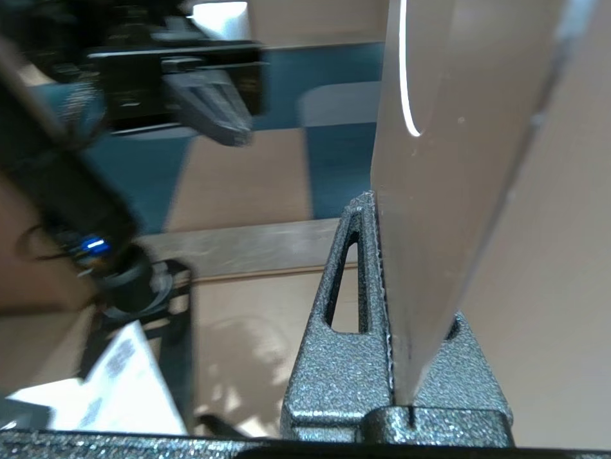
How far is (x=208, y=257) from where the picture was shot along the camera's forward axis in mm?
1428

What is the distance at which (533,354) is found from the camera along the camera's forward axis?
1.375 ft

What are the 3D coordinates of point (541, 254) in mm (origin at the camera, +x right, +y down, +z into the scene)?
(227, 25, 385)

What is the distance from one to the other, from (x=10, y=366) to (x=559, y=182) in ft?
4.773

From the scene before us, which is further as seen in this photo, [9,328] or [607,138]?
[9,328]

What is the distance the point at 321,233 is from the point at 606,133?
47.07 inches

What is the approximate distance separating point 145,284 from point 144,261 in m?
0.032

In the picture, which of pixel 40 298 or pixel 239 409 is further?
pixel 40 298

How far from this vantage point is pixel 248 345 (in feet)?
3.874

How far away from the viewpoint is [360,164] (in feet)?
5.897

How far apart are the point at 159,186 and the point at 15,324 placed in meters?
0.707

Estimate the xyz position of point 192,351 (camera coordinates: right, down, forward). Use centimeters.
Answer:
(-14.8, 16.1, 55.8)

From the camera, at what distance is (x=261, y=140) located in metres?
2.006

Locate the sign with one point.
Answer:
(438, 160)

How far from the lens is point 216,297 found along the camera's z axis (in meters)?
1.315

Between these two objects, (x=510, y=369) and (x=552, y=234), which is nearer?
(x=552, y=234)

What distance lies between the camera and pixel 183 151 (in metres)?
1.996

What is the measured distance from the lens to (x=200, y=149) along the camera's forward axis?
1.991 m
